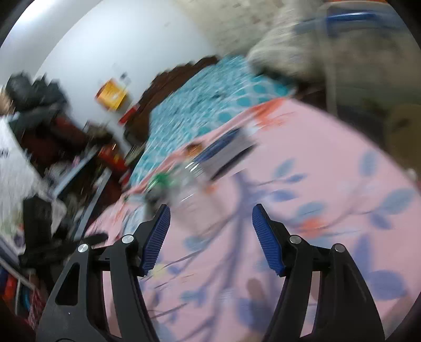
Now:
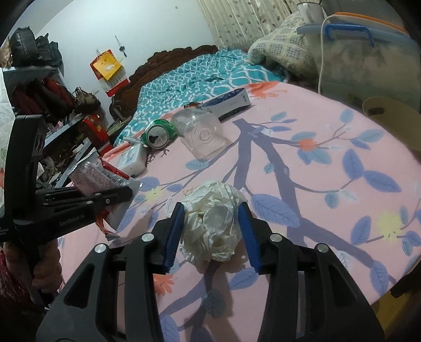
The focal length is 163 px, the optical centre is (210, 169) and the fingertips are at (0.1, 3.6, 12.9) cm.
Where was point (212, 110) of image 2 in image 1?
[208, 166]
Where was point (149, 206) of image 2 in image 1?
[155, 283]
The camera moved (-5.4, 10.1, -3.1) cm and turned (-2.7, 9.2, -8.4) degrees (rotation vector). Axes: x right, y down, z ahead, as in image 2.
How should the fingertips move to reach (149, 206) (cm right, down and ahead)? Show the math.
Match in image 1: (155, 283)
Lens distortion: too large to triangulate
Depth by eye ≈ 21.9 cm
Right of the camera ≈ -8.8 cm
Down from the camera ≈ 5.3 cm
From the fingertips = (right, down, depth) - fingertips = (-8.8, 5.3, 21.9) - (0.1, 3.6, 12.9) = (-8.9, 1.7, 9.0) cm
If I closed now, would that point be between the fingertips? no
